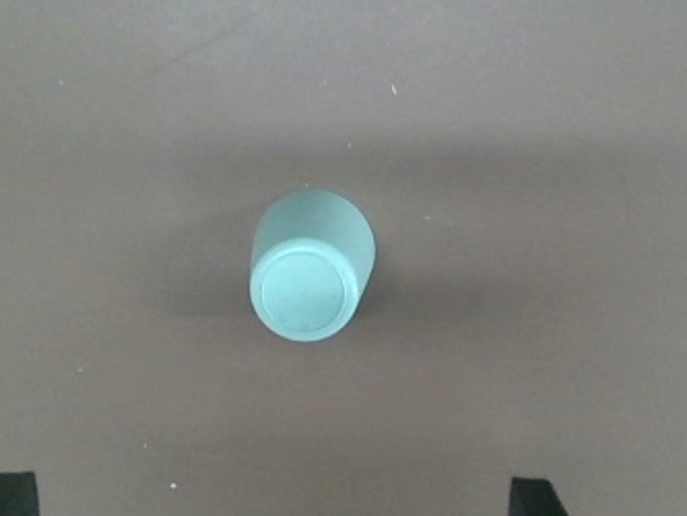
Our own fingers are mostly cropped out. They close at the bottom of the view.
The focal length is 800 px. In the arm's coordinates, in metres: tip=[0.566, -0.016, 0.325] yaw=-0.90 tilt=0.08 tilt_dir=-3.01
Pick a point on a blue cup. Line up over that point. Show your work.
Blue cup: at (314, 246)
Going straight down, the gripper lands at: (332, 219)
Gap right in the image ≈ -0.008 m
Gap up in the image ≈ -0.007 m
Image right, in the arm's axes = (cos(yaw), sin(yaw)) = (cos(-0.90), sin(-0.90)) = (0.622, -0.783)
Image up, in the arm's axes = (-sin(yaw), cos(yaw)) = (0.783, 0.622)
Move = gap right × image right + gap up × image up = -0.008 × (0.622, -0.783) + (-0.007) × (0.783, 0.622) = (-0.010, 0.002) m
Target = tip + move = (0.566, -0.016) + (-0.010, 0.002) = (0.556, -0.014) m
Distance to move = √((-0.010)² + 0.002²) = 0.010 m
Already lined up (within 0.02 m)? 0.010 < 0.02, so yes
